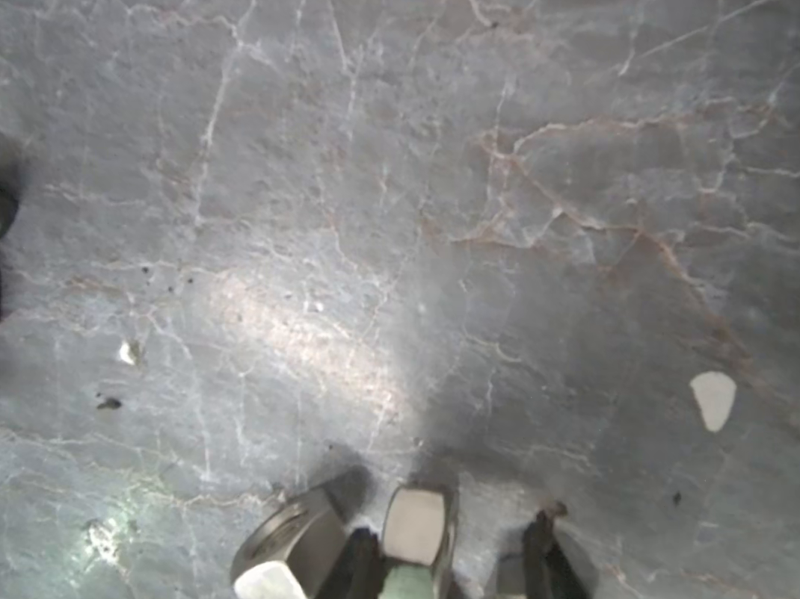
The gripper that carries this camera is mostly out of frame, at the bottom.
From fingertips to the silver nut located at column 286, row 556, what's the distance in millimetres? Format: JSON
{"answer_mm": 32}
